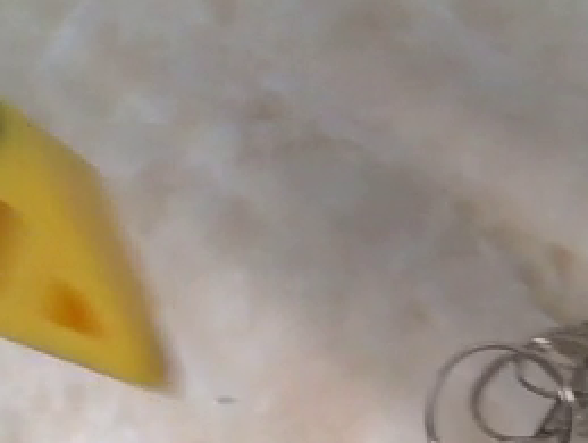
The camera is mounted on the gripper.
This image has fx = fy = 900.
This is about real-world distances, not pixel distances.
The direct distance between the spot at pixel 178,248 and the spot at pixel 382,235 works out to 8.3 centimeters.
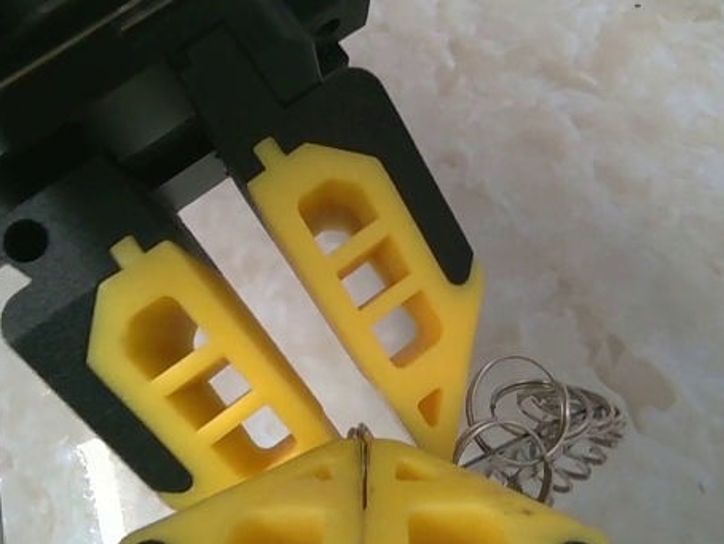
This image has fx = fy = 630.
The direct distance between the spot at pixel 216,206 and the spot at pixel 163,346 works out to 25.3 centimeters.
